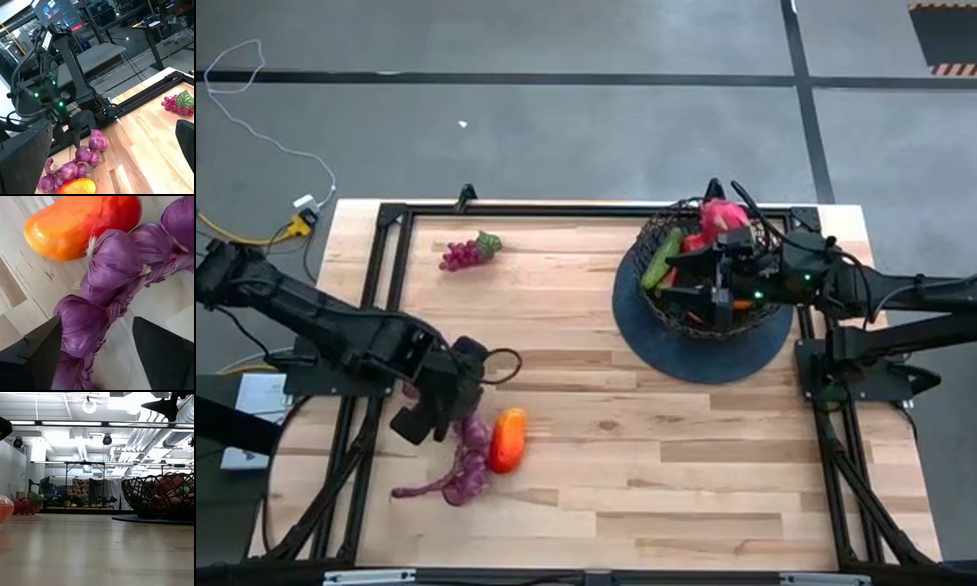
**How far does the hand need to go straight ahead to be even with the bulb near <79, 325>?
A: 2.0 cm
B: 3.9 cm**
A: 2.0 cm

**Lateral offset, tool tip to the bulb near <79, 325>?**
Left by 1.4 cm.

